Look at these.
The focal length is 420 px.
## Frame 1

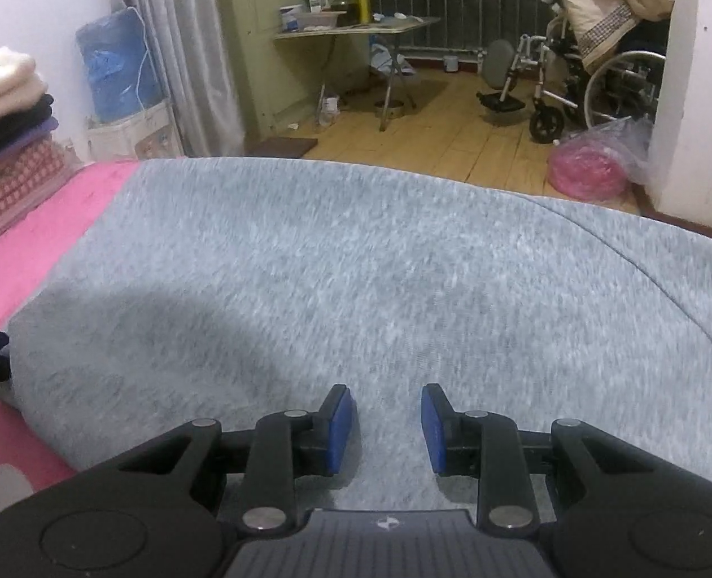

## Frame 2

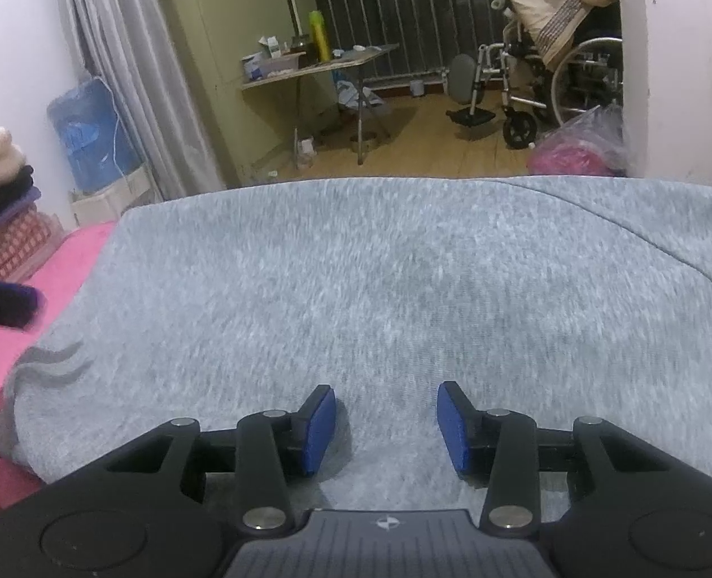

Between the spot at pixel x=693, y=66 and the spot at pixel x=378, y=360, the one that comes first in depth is the spot at pixel x=378, y=360.
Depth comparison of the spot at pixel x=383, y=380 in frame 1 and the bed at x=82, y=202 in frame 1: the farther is the bed at x=82, y=202 in frame 1.
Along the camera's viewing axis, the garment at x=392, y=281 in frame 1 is 18cm out.
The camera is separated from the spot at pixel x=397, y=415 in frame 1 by 15cm.
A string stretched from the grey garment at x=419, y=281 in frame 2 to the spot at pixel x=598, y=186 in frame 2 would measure 11cm.
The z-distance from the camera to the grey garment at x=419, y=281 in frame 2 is 18cm.
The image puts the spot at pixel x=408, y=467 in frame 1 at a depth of 13cm.
